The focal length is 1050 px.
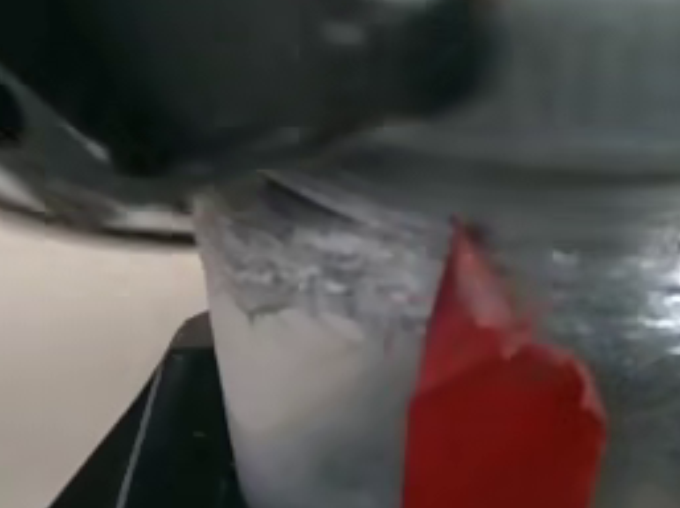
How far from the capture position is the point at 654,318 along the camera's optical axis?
52 millimetres

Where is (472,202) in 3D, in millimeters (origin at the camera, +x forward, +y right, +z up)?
(52, 7, 3)

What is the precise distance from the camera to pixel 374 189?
54mm

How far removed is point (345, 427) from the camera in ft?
0.189

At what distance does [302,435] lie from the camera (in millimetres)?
59

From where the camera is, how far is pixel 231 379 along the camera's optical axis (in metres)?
0.063

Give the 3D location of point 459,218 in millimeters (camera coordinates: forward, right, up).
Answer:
(53, 6, 2)

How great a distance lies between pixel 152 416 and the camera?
72 millimetres

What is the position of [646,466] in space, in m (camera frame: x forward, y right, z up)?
(0.054, 0.016, -0.011)

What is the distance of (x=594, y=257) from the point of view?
52 millimetres

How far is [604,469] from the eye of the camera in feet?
0.177

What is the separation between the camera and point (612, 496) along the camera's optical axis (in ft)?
0.179
